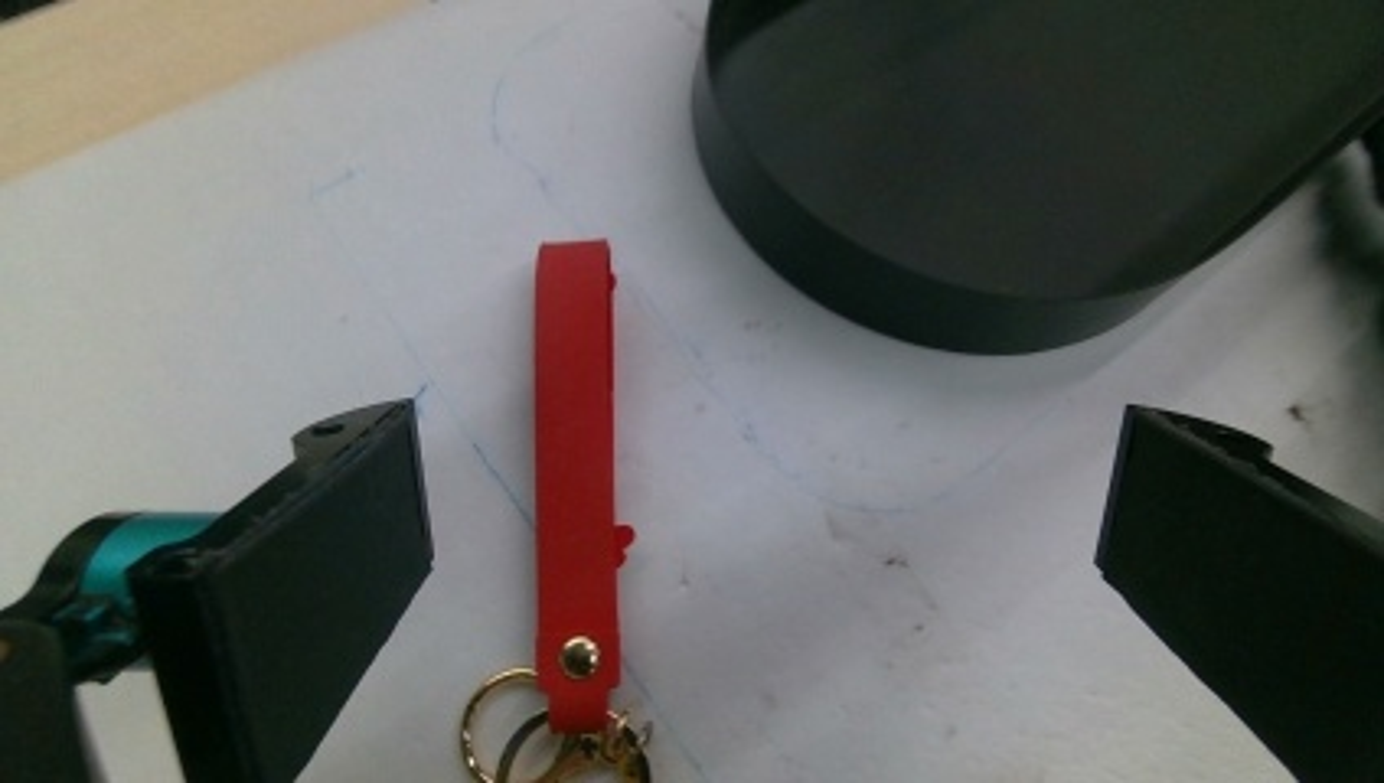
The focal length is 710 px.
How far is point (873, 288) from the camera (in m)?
0.164
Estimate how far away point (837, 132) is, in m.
0.199
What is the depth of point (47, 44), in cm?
22.6
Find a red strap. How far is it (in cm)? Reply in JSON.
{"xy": [582, 539], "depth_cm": 14.6}
